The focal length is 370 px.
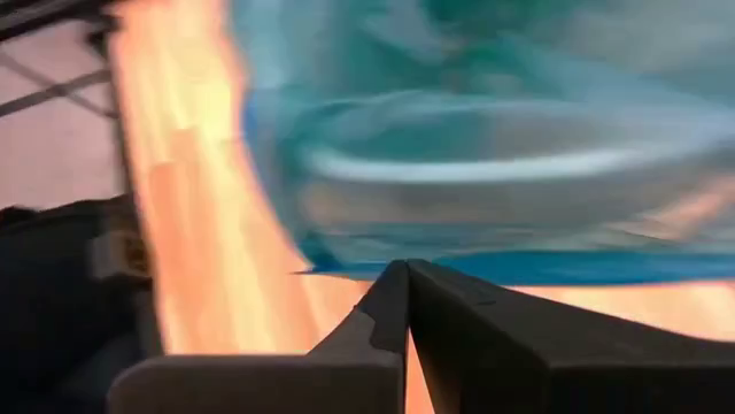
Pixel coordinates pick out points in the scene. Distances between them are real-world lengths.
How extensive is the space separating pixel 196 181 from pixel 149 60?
8.47 inches

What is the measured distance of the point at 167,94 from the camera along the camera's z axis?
47.6 cm

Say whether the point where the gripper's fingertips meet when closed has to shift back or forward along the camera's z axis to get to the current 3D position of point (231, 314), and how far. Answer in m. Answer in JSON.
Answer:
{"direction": "forward", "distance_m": 0.251}

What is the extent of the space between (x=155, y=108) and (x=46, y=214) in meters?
0.225

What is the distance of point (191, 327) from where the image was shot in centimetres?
35.9

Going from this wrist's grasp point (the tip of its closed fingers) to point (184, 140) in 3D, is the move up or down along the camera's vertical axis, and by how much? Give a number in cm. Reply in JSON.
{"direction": "up", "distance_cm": 10.0}

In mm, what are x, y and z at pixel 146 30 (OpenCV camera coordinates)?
(-318, -255, 526)

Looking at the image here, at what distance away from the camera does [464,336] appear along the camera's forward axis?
63 mm

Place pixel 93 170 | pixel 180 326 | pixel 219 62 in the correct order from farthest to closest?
1. pixel 93 170
2. pixel 219 62
3. pixel 180 326

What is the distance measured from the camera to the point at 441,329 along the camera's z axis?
0.065m

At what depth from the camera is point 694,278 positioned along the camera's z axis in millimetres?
339

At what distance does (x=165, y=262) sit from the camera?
38.7 centimetres

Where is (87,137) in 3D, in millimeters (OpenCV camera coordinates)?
(-1072, -272, 1403)

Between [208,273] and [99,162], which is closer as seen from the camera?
[208,273]

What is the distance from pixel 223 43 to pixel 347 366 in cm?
56.1

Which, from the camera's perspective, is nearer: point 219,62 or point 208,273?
point 208,273

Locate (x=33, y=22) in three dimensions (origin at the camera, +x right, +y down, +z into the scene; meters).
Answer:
(-0.485, -0.270, 0.535)

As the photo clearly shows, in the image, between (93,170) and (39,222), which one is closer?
(39,222)

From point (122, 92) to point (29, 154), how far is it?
4.358 feet

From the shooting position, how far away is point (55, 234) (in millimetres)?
484

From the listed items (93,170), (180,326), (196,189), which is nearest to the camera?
(180,326)

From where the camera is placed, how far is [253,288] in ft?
1.212

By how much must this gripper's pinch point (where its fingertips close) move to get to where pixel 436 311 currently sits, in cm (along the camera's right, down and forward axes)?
(0.3, 0.1, -3.7)

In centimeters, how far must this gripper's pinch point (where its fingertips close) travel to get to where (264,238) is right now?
30.4

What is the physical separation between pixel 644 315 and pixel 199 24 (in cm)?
63.3

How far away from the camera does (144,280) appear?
36.3 cm

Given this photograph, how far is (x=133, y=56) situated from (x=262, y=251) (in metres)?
0.354
